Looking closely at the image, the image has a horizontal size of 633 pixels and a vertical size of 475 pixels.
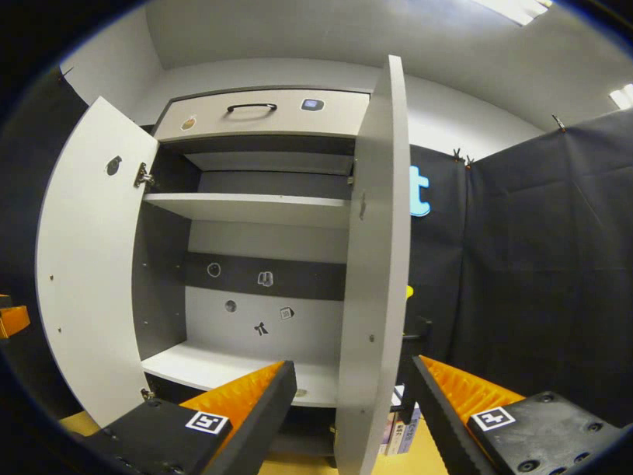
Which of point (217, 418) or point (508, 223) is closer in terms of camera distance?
point (217, 418)

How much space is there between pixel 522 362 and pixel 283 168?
3.520 ft

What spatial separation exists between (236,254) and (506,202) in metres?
1.053

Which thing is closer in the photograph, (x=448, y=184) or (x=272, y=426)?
(x=272, y=426)

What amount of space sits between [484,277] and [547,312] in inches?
14.11

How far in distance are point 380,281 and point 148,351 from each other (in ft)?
1.891

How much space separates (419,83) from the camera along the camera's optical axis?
1.869 metres

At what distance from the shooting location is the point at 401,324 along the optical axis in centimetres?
16.2

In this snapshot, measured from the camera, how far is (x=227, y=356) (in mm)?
576

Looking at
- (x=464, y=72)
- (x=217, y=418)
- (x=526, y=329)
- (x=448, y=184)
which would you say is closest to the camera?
(x=217, y=418)

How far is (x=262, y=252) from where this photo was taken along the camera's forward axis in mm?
686

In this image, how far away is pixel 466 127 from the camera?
5.829ft

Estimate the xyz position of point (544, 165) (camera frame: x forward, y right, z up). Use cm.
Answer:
(62.6, 86.9, 34.1)

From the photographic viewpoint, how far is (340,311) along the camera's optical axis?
2.187 feet

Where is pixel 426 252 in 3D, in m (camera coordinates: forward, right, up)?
(1.009, 0.477, -0.071)

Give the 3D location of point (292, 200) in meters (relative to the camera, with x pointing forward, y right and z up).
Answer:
(0.440, -0.044, 0.074)

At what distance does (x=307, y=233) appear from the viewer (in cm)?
69.6

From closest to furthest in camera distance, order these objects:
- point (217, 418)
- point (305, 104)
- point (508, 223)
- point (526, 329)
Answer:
point (217, 418)
point (305, 104)
point (526, 329)
point (508, 223)

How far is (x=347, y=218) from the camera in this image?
539 mm

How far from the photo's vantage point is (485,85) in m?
1.792

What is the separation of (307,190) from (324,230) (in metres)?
0.139

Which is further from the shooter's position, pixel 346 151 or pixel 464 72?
pixel 464 72

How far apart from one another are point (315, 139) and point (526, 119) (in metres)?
3.487
